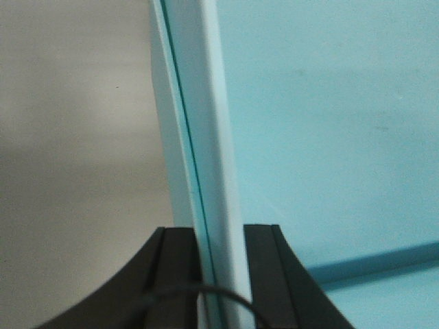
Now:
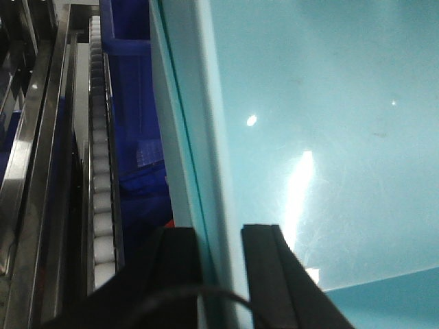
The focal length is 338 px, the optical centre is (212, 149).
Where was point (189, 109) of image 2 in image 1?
[192, 106]
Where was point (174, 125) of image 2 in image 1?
[177, 121]
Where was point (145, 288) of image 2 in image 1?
on the gripper
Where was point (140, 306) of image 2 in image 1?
on the gripper
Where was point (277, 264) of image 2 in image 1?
on the gripper
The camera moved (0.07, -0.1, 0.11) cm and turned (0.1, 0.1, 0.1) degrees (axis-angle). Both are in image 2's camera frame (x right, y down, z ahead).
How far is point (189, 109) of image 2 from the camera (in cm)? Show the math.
In image 1: (192, 106)
Lens distortion: small
With the camera's turn undone = (192, 106) rotated by (-0.1, -0.1, -0.1) degrees = (191, 107)
Parallax in x = 191 - 189 = 2 px, too small to triangulate
Depth: about 11.3 cm
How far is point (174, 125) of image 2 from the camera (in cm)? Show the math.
In image 1: (177, 121)
Lens distortion: small
With the camera's turn undone = (177, 121) rotated by (-0.1, -0.1, -0.1) degrees = (176, 122)
Parallax in y = 122 - 125 = -3 px, too small to triangulate
Depth: about 12.4 cm
